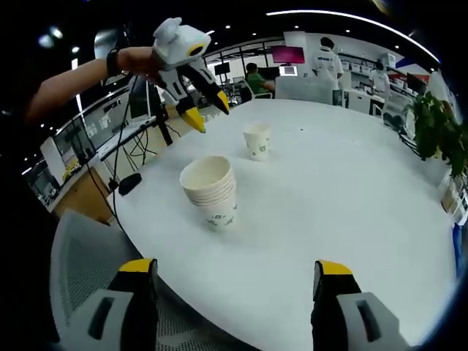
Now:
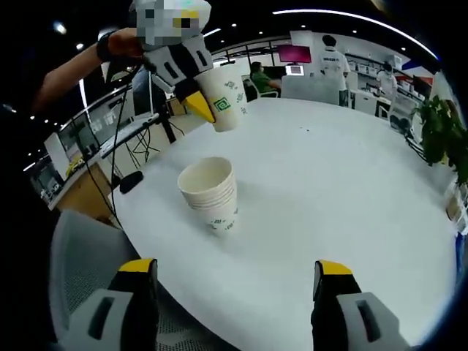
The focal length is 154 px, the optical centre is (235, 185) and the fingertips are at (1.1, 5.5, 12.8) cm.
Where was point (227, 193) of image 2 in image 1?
[227, 189]
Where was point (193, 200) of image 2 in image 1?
[195, 196]
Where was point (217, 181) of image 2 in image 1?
[217, 177]
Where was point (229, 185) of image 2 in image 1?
[229, 181]
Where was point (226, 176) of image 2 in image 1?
[225, 173]
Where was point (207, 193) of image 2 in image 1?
[208, 189]
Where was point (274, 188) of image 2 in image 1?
[272, 185]
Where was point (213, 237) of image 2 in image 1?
[213, 233]
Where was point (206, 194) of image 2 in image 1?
[207, 190]
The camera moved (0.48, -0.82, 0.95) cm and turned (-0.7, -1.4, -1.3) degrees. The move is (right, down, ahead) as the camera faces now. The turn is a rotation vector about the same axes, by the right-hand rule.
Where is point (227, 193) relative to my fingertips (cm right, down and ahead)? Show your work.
In image 1: (227, 189)
Lens distortion: small
Corrected for the turn = (227, 189) rotated by (0.7, 1.4, 1.3) degrees = (231, 187)
Disparity in y = 187 − 193 = -6 px, too small to triangulate
Depth by eye ≈ 18.4 cm
Right of the camera = (x − centre x) × depth / focal length = (227 − 235) × 18.4 / 154 = -1.0 cm
Down from the camera = (y − centre y) × depth / focal length = (193 − 185) × 18.4 / 154 = 1.0 cm
Offset = (right, down, depth) − fingertips = (-1.0, 1.0, 18.4) − (1.1, 5.5, 12.8) = (-2.1, -4.5, 5.6) cm
Between the fingers? no
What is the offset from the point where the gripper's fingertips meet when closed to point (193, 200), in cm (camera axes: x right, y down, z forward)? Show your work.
In image 1: (195, 196)
Lens distortion: small
Corrected for the turn = (195, 196) rotated by (0.7, 1.4, 1.3) degrees = (199, 193)
Disparity in y = 193 − 200 = -7 px, too small to triangulate
Depth by eye ≈ 18.1 cm
Right of the camera ≈ -5.1 cm
Down from the camera ≈ 1.8 cm
Offset = (right, down, depth) − fingertips = (-5.1, 1.8, 18.1) − (1.1, 5.5, 12.8) = (-6.2, -3.7, 5.3) cm
Between the fingers? no
